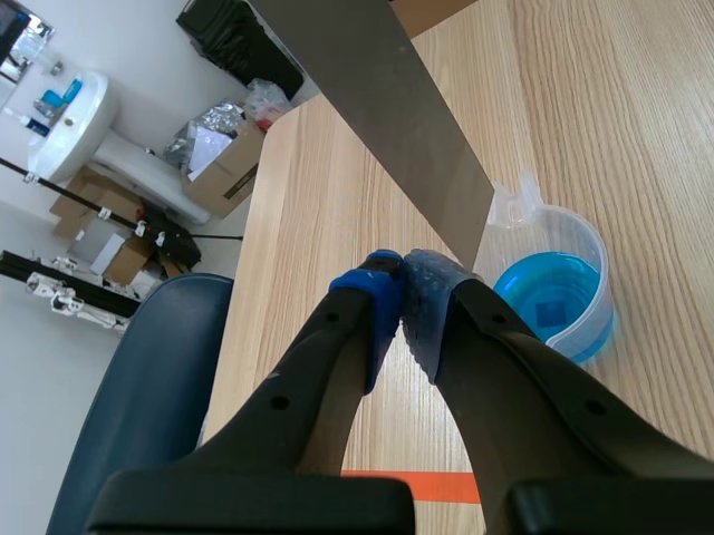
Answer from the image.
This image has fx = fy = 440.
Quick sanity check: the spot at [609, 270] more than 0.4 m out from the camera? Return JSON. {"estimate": false}
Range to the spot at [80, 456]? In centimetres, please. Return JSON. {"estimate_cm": 50.6}
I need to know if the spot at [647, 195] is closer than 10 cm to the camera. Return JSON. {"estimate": false}
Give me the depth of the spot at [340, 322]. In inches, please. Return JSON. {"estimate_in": 3.5}
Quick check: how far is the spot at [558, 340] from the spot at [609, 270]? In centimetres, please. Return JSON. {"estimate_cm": 12.1}
